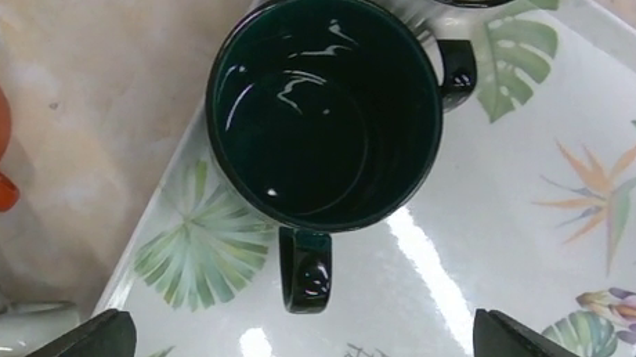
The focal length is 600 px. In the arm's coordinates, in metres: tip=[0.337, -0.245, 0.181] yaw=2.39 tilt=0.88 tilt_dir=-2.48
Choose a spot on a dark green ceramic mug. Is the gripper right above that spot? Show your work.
Dark green ceramic mug: pixel (329, 97)
Spot straight below the gripper: (242, 287)
Gap right in the picture ≈ 0.041 m
Gap up in the picture ≈ 0.093 m
Picture right, in the arm's axes = (cos(yaw), sin(yaw)) = (cos(2.39), sin(2.39)) = (-0.731, 0.683)
Picture up, in the arm's axes = (-sin(yaw), cos(yaw)) = (-0.683, -0.731)
Move = gap right × picture right + gap up × picture up = 0.041 × (-0.731, 0.683) + 0.093 × (-0.683, -0.731) = (-0.093, -0.040) m
Goal = tip + move = (0.337, -0.245) + (-0.093, -0.040) = (0.244, -0.285) m
Distance to move = √((-0.093)² + (-0.040)²) = 0.101 m
Lined up (within 0.02 m)? 0.101 ≥ 0.02, so no
